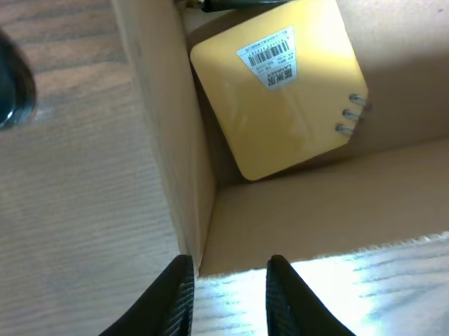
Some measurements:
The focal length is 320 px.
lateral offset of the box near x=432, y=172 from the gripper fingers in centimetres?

right by 9.4

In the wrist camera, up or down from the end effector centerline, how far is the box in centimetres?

up by 0.4

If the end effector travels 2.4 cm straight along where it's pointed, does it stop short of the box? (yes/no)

Yes.

